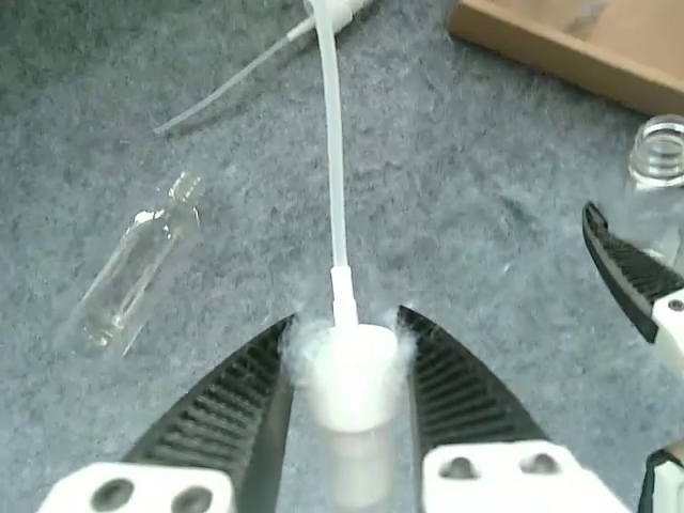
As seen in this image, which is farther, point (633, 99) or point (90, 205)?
point (90, 205)

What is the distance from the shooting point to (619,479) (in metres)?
0.278

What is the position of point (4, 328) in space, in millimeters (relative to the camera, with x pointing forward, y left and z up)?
(287, 201, -41)

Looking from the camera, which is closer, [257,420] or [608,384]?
[257,420]

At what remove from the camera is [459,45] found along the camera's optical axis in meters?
0.263

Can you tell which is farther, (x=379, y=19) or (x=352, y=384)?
(x=379, y=19)

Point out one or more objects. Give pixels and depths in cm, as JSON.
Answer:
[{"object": "grey carpet", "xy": [481, 246], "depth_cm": 27.1}]

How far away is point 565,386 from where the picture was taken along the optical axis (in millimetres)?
275

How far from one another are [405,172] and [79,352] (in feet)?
0.713

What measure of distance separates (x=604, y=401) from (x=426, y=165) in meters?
0.167

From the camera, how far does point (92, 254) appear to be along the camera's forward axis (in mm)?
281

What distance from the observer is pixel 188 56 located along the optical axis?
0.887 ft

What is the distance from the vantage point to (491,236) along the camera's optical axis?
270mm

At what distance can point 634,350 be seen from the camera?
10.69 inches

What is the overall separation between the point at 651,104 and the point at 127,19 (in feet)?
0.928

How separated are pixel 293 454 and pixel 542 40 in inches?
10.09

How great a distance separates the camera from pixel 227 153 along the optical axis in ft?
0.896

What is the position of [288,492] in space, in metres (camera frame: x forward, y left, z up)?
(0.287, 0.033, -0.139)
